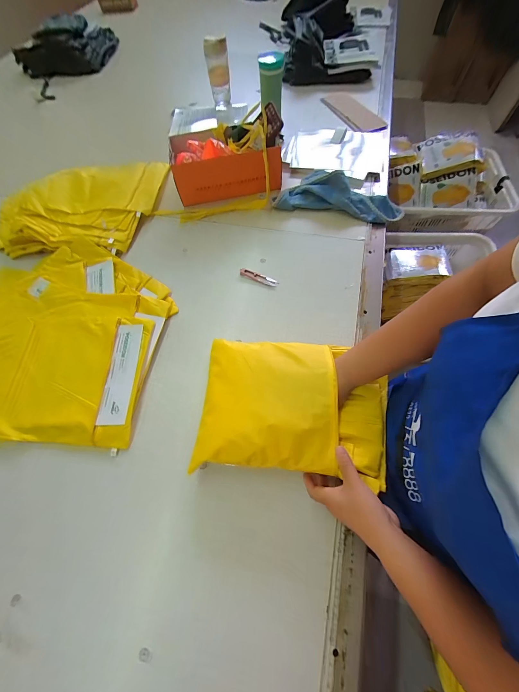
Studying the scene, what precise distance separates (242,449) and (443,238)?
1574mm

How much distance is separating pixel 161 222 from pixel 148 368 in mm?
461

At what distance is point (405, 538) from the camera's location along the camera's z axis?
0.299 metres

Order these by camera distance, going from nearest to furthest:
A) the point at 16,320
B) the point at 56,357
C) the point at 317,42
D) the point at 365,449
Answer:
the point at 365,449 → the point at 56,357 → the point at 16,320 → the point at 317,42

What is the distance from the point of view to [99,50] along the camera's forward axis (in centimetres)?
123.1

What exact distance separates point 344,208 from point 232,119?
2.273ft

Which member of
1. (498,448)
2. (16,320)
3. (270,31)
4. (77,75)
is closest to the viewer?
(498,448)

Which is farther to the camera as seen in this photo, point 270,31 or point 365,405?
point 270,31

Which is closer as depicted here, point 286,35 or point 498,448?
point 498,448

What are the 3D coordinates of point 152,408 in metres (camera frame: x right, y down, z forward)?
(-0.210, 0.124, 0.495)

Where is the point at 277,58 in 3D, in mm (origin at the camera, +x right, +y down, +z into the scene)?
(55, -880, 770)

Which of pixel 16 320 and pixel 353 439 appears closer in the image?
pixel 353 439

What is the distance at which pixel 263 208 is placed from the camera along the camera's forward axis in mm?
739

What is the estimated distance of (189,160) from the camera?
666mm

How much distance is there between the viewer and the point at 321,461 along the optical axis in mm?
375

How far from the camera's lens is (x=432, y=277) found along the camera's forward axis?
4.008 ft

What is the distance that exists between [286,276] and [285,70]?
112.5cm

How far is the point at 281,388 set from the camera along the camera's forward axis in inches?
16.03

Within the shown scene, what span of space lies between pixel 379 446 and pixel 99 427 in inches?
19.34

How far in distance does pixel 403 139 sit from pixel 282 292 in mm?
1733

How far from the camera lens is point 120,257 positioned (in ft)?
2.215

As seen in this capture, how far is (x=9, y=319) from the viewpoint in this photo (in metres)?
0.592

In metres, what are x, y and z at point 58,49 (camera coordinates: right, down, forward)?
(-0.902, -1.328, 1.125)
